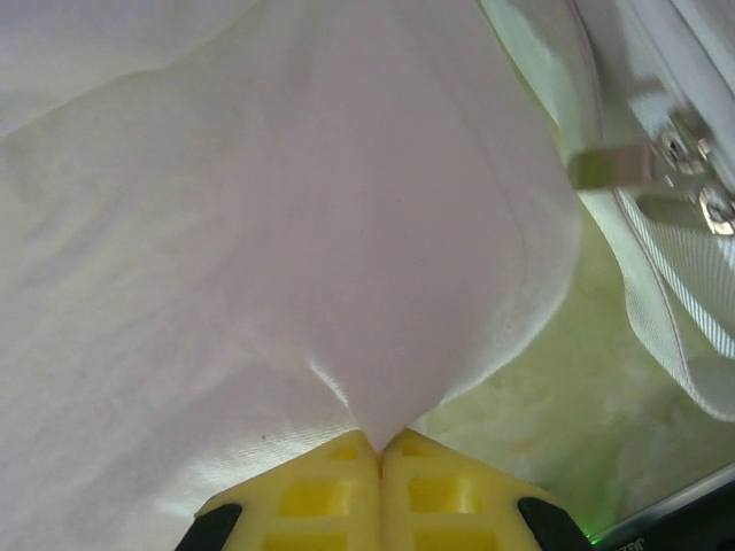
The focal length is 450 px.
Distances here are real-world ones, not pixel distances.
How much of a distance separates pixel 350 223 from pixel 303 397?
0.252ft

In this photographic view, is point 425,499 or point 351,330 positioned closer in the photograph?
point 425,499

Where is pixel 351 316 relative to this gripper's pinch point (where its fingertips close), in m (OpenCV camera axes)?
(-0.009, -0.021, 0.086)

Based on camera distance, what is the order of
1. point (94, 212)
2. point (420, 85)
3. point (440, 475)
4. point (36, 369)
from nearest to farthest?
1. point (440, 475)
2. point (420, 85)
3. point (94, 212)
4. point (36, 369)

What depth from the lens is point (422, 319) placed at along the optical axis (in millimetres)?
167

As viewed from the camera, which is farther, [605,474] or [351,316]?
[605,474]

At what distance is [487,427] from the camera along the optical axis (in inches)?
7.76

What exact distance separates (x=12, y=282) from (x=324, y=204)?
141mm

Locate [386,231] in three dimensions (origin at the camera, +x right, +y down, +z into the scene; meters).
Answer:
(0.006, -0.017, 0.171)

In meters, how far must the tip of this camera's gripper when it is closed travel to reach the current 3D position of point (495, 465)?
0.132

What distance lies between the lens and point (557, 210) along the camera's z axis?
15.8 cm

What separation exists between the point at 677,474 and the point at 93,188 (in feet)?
0.916

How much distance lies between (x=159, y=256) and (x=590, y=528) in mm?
231

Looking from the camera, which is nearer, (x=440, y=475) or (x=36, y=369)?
(x=440, y=475)

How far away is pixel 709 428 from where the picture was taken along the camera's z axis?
0.192 m

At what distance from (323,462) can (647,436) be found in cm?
18.0

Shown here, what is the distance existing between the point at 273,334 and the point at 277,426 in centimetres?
4.0

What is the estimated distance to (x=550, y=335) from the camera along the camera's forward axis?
18.4cm

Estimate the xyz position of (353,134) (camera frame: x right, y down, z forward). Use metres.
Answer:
(-0.007, -0.053, 0.167)

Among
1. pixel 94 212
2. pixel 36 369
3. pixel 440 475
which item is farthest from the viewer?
pixel 36 369

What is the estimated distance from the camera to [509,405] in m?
0.194

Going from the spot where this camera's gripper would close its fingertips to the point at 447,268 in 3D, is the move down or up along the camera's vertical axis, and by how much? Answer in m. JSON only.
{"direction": "up", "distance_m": 0.039}

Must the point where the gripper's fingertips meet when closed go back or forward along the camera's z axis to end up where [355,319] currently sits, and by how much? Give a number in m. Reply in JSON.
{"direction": "forward", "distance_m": 0.085}

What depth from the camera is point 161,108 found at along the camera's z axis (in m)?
0.169

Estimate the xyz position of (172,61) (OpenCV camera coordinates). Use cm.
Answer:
(-7.3, -8.0, 16.4)

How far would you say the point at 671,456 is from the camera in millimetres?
197

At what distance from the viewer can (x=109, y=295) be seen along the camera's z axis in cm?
19.0
